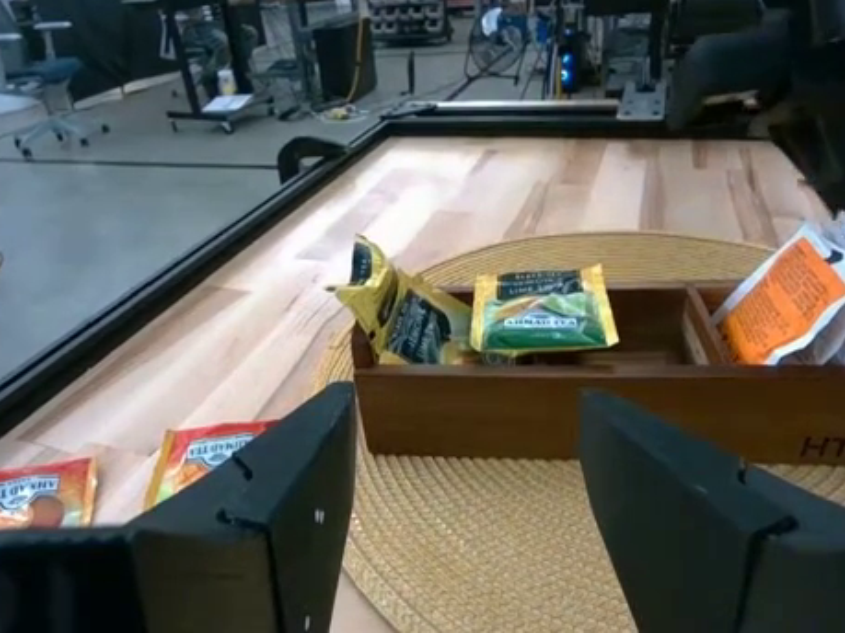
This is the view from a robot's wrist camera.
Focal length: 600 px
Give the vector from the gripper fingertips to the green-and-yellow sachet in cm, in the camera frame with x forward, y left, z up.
[16.3, -4.5, 1.5]
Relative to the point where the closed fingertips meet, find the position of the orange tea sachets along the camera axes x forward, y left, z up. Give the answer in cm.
[13.1, -14.8, 2.1]
